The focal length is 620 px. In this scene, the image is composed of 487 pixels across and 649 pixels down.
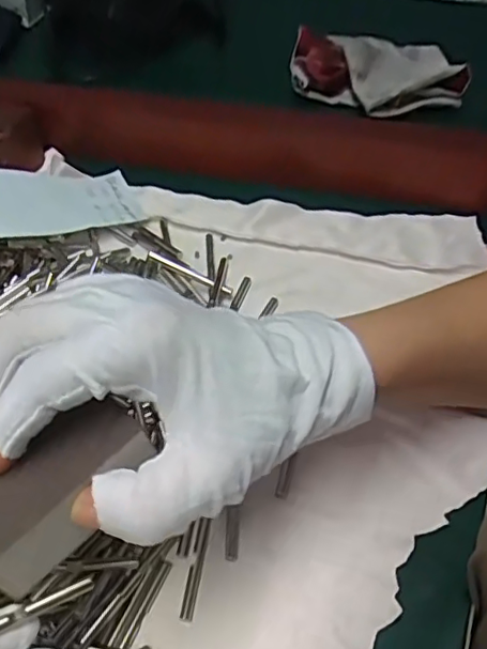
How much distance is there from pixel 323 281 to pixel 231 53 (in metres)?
0.285

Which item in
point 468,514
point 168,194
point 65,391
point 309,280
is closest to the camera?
point 65,391

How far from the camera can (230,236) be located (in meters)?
0.406

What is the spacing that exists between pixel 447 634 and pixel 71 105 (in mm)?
401

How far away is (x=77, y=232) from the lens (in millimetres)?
392

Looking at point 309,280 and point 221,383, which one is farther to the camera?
point 309,280

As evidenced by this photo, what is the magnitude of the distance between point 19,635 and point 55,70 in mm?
550

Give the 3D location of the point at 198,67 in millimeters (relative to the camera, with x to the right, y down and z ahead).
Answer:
(-42, -217, 584)

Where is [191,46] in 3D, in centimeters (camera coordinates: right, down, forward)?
(-4.8, -23.1, 57.5)

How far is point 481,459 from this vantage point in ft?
0.989

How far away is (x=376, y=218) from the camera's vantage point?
1.366ft

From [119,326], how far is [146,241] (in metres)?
0.218

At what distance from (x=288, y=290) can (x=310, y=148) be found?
10.3cm

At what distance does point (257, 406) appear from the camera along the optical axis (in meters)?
0.203

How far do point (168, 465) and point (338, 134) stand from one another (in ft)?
0.926

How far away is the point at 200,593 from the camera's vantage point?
0.251 meters

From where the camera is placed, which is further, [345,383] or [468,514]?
[468,514]

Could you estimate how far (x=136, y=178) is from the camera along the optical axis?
17.20 inches

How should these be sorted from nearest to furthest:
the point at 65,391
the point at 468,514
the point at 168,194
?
1. the point at 65,391
2. the point at 468,514
3. the point at 168,194

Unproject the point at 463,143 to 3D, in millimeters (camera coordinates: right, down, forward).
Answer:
(128, -103, 407)

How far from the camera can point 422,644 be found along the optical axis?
241mm

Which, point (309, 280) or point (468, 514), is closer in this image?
point (468, 514)

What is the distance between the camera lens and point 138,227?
0.407 m
